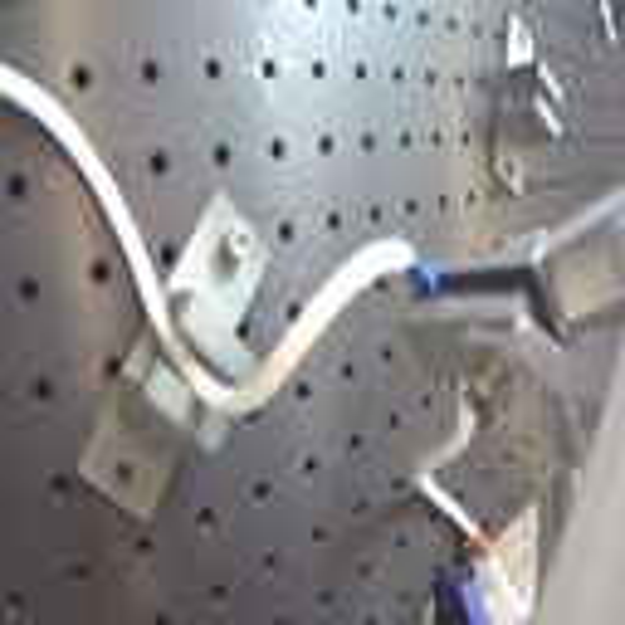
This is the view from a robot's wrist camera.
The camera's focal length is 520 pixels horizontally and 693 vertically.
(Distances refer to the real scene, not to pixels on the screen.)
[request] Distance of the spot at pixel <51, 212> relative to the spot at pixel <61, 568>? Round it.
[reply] 3in
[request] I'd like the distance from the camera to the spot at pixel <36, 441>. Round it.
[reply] 6in
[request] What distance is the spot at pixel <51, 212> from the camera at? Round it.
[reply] 6in
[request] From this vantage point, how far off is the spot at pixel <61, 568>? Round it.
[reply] 6in
